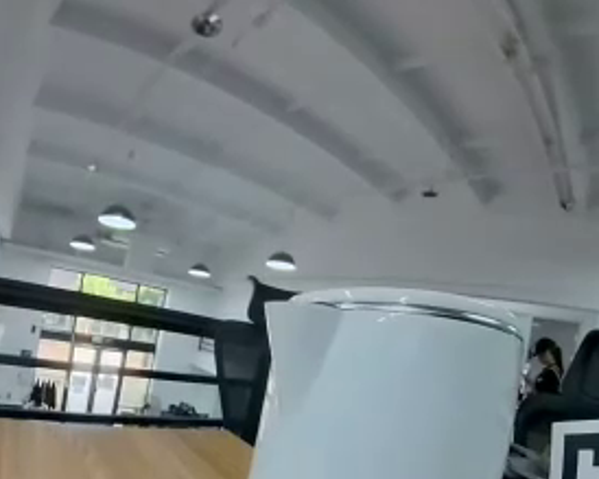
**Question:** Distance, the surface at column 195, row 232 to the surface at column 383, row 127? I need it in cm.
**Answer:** My estimate is 394.6 centimeters.

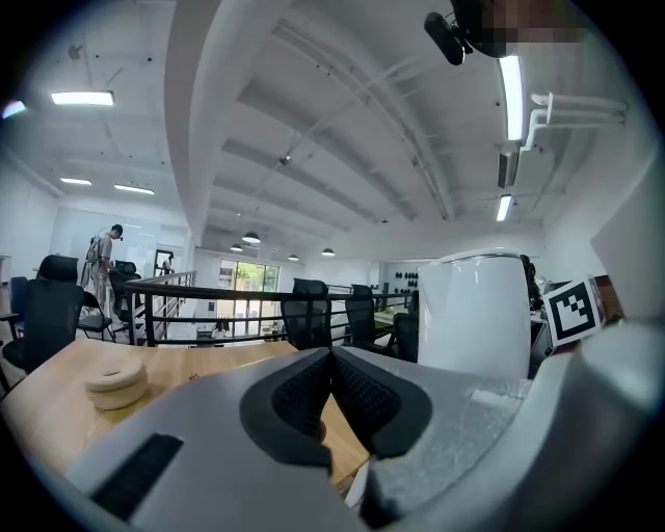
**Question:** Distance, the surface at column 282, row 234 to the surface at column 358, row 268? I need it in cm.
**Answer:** My estimate is 351.8 centimeters.

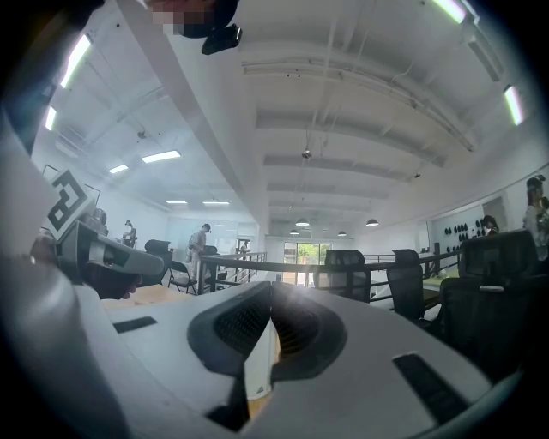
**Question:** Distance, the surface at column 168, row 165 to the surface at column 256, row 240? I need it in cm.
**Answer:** My estimate is 447.3 centimeters.

